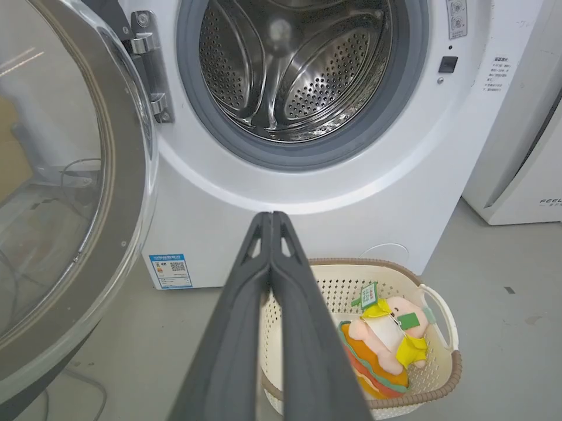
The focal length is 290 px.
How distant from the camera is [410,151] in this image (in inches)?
18.77

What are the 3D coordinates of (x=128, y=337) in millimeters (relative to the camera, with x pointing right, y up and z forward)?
(-313, -260, 578)

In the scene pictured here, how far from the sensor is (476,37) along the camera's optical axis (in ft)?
1.208

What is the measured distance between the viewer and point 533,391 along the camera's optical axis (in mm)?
496

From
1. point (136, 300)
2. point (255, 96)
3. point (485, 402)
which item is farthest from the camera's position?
point (255, 96)

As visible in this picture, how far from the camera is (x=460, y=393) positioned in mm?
499

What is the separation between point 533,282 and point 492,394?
0.347 metres

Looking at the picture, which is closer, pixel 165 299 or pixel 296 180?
pixel 296 180

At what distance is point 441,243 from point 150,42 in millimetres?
815

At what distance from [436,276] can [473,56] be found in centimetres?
50.9

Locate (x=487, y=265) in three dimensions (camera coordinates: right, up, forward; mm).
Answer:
(530, -143, 732)

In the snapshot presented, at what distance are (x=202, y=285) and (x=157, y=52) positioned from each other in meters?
0.461

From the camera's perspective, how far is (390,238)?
579 millimetres

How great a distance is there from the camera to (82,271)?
27.6 centimetres

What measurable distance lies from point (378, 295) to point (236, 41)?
2.140 ft

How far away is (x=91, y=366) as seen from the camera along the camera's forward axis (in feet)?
1.743

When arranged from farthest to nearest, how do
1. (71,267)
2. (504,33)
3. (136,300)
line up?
1. (136,300)
2. (504,33)
3. (71,267)

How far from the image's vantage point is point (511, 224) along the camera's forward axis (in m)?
0.845

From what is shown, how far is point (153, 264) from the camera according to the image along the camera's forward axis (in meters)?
0.577

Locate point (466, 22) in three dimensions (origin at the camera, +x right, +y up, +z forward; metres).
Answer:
(0.243, 0.248, 0.361)

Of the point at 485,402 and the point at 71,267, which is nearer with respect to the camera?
the point at 71,267

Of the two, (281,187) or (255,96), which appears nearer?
(281,187)

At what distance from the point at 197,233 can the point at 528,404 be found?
657mm
